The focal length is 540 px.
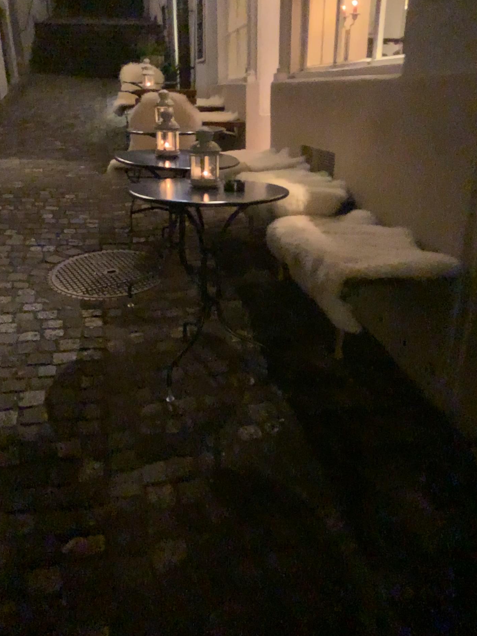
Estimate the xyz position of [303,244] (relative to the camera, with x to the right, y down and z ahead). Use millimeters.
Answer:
(248, -282, 2053)

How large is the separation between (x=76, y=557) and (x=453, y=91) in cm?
178

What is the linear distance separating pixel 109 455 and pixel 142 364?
56cm

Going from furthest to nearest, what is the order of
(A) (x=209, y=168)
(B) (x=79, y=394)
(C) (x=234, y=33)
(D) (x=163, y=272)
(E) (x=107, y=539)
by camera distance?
(C) (x=234, y=33) → (D) (x=163, y=272) → (B) (x=79, y=394) → (A) (x=209, y=168) → (E) (x=107, y=539)

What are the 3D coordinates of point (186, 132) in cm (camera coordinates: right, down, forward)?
(-31, -108, 311)

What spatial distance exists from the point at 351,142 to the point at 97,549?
6.48 feet

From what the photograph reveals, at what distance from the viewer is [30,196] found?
432 centimetres

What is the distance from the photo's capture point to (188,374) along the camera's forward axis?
7.33ft

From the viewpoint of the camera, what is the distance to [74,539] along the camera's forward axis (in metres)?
1.51

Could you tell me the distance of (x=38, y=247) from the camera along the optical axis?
3502 mm

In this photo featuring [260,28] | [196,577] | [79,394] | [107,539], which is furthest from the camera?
[260,28]

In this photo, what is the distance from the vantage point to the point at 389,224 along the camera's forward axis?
216 cm

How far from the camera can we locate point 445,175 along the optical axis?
69.9 inches

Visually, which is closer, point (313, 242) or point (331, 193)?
point (313, 242)

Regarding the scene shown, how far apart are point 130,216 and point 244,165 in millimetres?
1220

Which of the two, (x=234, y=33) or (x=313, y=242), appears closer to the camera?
(x=313, y=242)

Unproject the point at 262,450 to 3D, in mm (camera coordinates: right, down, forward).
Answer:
(81, 451, 1827)

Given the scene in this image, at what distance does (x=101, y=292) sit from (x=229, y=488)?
1.60 m

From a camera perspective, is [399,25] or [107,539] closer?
[107,539]

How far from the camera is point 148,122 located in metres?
3.77

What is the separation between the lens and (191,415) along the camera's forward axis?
2.01 metres

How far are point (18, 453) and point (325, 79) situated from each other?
2242mm

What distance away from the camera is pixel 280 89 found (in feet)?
11.2
